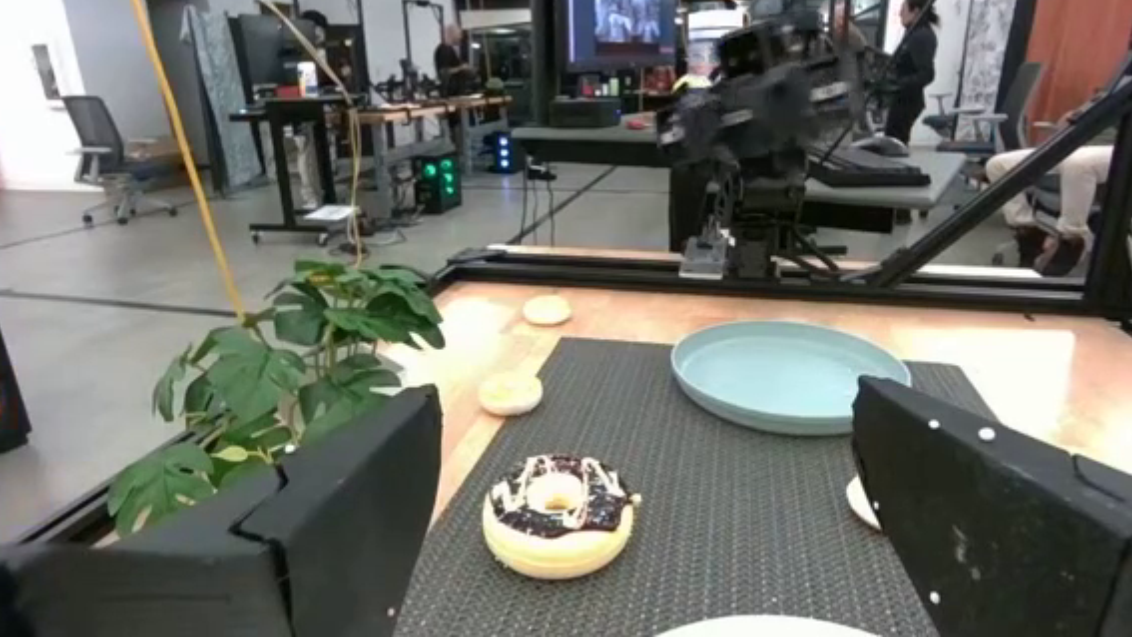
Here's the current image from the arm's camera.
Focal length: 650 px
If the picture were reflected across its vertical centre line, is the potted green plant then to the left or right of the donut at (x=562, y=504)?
Right.
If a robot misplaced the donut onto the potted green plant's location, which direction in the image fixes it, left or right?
Right.
